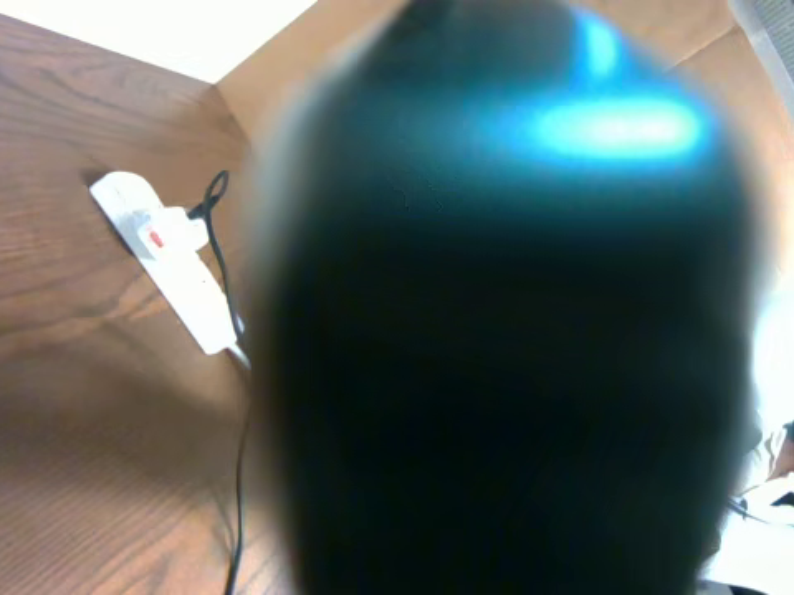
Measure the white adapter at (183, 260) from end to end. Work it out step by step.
True size ≈ 19.7 cm
Endpoints: (121, 172), (234, 331)
Size in the image = √((234 − 121)² + (331 − 172)²) = 195 px
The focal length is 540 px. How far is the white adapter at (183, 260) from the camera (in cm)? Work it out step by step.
Depth = focal length × true size / size in the image = 540 × 19.7 / 195 = 54.6 cm
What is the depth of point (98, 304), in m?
0.467
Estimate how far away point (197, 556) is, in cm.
42.4
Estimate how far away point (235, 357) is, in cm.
59.9
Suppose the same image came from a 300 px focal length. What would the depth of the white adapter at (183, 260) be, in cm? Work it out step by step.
Depth = focal length × true size / size in the image = 300 × 19.7 / 195 = 30.3 cm
